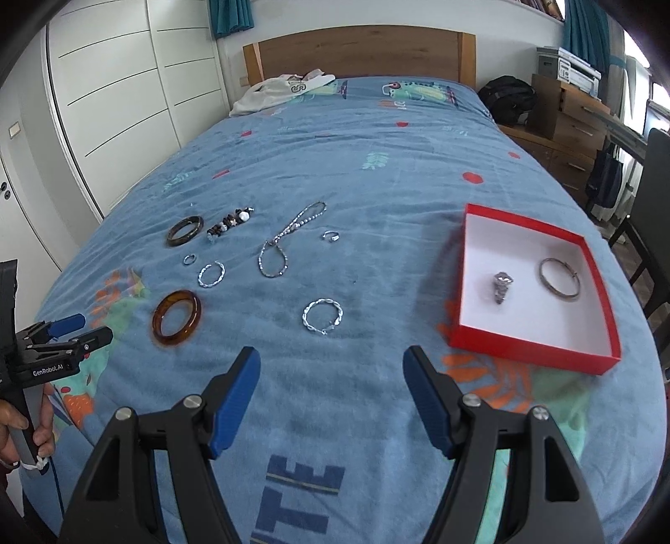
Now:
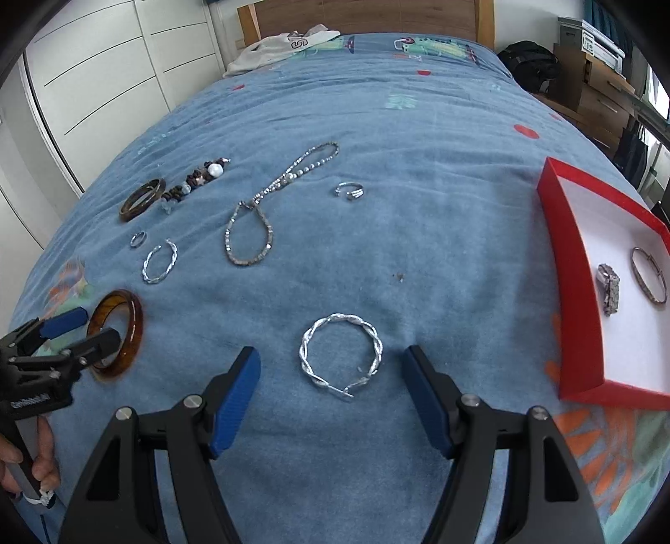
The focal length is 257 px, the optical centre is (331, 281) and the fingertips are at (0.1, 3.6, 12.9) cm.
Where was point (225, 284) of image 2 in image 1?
[261, 286]
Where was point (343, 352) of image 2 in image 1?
[323, 315]
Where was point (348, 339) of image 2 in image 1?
[325, 310]
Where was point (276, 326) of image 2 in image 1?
[290, 305]
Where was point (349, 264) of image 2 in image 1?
[327, 276]
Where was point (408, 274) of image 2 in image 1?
[358, 280]
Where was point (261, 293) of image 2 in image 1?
[282, 289]
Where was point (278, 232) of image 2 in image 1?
[291, 259]
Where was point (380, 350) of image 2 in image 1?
[341, 313]
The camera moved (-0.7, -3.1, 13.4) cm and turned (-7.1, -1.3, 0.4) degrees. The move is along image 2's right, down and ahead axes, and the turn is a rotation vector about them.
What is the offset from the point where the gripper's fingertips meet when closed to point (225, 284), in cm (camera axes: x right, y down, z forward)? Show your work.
Match in image 1: (261, 286)
Lens distortion: small
With the camera's turn undone = (261, 286) rotated by (7.1, 1.3, -0.4) degrees = (267, 255)
Parallax in x = 267 - 225 = 42 px
Pixels from centre = 267 - 331 = -64 px
Depth = (focal length × move right - pixels from centre × move ahead) / parallax = (257 × (-0.7) - (-64) × 13.4) / 42 = (-179.9 - (-857.6)) / 42 = 677.7 / 42 = 16.1 cm
Right of the camera ≈ -7.0 cm
Down from the camera ≈ 0.2 cm
Offset = (right, down, depth) - fingertips = (-7.0, 0.2, 16.1) - (0.1, 3.6, 12.9) = (-7.1, -3.4, 3.2) cm
Would closing now pinch that exact spot? no
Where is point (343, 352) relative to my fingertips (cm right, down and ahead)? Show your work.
Match in image 1: (323, 315)
Lens distortion: small
With the camera's turn undone = (323, 315) rotated by (7.1, 1.3, -0.4) degrees = (329, 283)
Parallax in y = 283 - 352 = -69 px
Pixels from centre = 283 - 281 = 2 px
Depth = (focal length × move down - pixels from centre × move ahead) / parallax = (257 × (-3.1) - 2 × 13.4) / (-69) = (-796.7 - 26.8) / (-69) = -823.5 / (-69) = 11.9 cm
Right of the camera = (x - centre x) × depth / focal length = (343 - 331) × 11.9 / 257 = 0.6 cm
Down from the camera = (y - centre y) × depth / focal length = (352 - 281) × 11.9 / 257 = 3.3 cm
Offset = (right, down, depth) - fingertips = (0.6, 3.3, 11.9) - (0.1, 3.6, 12.9) = (0.5, -0.3, -1.0) cm
Would closing now pinch that exact spot? yes
